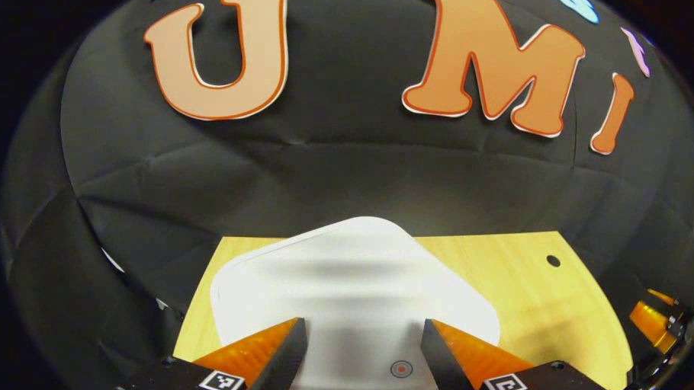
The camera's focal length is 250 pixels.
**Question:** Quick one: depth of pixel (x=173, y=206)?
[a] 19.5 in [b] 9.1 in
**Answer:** [a]

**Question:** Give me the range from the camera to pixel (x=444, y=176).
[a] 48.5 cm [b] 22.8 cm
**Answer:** [a]

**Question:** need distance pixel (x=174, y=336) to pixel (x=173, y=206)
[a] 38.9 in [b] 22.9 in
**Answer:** [b]

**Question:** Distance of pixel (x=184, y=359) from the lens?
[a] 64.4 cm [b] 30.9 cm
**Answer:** [b]

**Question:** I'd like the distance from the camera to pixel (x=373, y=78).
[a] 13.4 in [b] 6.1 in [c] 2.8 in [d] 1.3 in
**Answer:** [a]

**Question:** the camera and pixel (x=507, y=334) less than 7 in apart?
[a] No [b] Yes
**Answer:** [a]

